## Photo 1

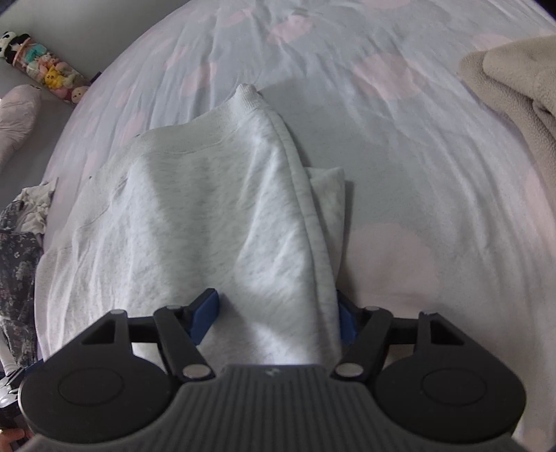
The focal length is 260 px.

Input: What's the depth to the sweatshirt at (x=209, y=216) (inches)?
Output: 6.1
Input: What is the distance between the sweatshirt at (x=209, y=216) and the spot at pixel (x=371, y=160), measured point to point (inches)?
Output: 4.1
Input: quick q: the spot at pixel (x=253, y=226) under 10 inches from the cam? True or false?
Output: true
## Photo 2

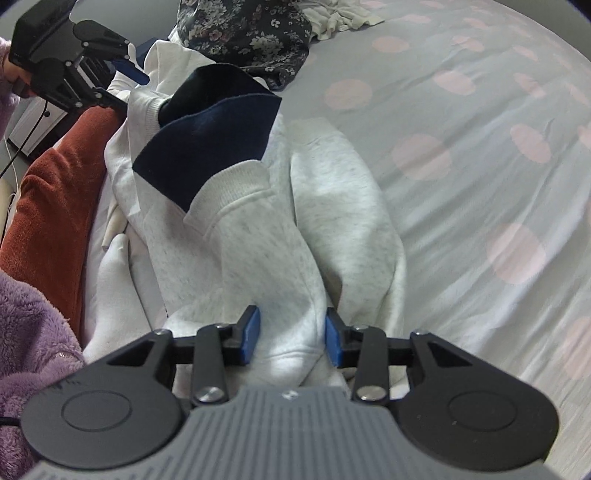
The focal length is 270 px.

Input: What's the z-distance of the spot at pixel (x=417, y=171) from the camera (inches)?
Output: 10.1
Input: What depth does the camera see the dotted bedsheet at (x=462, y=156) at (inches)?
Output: 9.9
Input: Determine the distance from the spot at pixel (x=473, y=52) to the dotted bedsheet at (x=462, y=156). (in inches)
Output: 11.8
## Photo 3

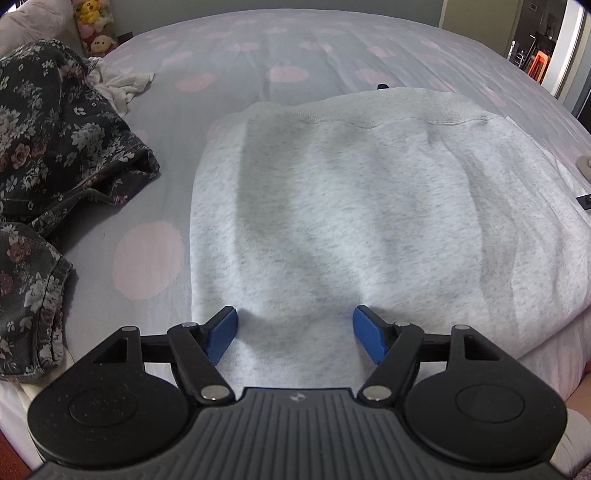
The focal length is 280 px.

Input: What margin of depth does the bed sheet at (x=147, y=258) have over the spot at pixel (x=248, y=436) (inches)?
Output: 5.9
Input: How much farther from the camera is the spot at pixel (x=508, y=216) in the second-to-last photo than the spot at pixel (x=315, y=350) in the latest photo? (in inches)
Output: 2.7
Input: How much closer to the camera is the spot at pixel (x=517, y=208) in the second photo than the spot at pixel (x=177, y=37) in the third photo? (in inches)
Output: 15.0
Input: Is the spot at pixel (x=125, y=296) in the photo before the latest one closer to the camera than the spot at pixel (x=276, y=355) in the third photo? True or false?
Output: false
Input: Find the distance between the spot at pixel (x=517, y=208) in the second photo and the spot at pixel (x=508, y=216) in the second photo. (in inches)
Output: 0.7
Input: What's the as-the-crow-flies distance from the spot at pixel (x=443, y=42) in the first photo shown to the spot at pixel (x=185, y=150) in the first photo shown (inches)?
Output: 9.6
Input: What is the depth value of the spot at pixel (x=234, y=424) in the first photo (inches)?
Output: 1.6
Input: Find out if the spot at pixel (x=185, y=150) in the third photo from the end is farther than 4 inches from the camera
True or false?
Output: true
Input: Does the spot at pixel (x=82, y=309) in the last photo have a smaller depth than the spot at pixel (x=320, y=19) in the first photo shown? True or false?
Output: true
